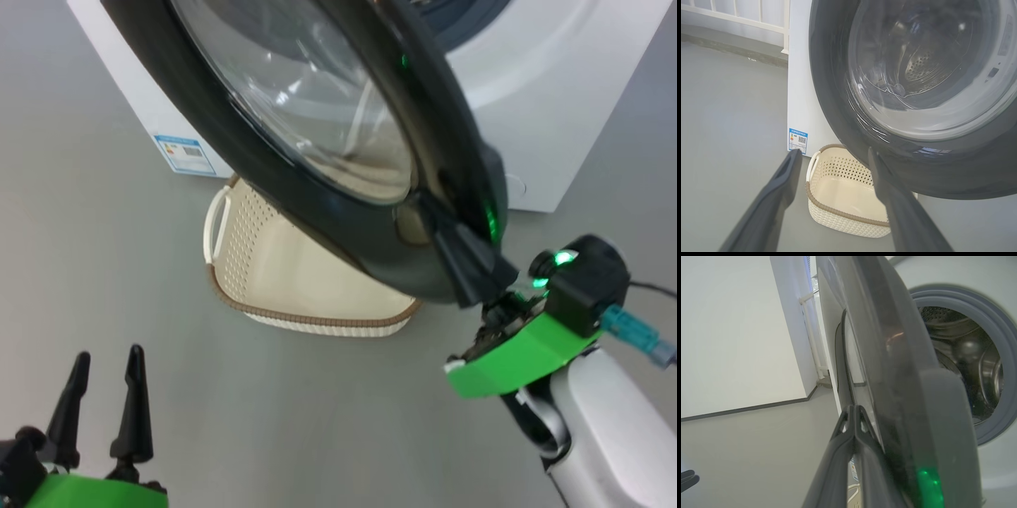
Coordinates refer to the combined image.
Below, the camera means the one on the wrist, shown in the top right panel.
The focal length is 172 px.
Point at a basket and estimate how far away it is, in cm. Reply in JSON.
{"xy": [840, 220], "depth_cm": 38.7}
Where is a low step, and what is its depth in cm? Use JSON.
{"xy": [724, 44], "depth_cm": 105.5}
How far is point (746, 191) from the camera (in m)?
0.482
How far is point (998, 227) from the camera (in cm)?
54.7
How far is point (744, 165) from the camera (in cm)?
54.3
